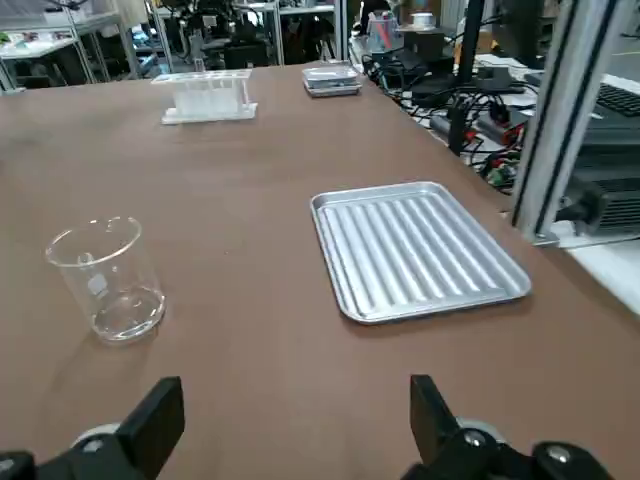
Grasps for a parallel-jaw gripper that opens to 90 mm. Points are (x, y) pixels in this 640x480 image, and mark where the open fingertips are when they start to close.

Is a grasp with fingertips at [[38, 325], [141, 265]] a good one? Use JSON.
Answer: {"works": false, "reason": "finger_hits_object"}

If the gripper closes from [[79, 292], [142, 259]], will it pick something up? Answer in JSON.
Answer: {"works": false, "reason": "too_narrow"}

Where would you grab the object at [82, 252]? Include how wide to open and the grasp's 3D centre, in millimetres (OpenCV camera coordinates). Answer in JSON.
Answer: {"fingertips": [[59, 293], [158, 254]], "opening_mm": 90, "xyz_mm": [-200, 30, 366]}

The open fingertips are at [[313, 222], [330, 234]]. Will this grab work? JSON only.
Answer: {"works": false, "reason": "too_narrow"}

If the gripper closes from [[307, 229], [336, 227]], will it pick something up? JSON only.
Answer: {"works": true}

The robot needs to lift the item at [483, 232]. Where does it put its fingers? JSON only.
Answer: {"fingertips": [[302, 248], [350, 247]]}

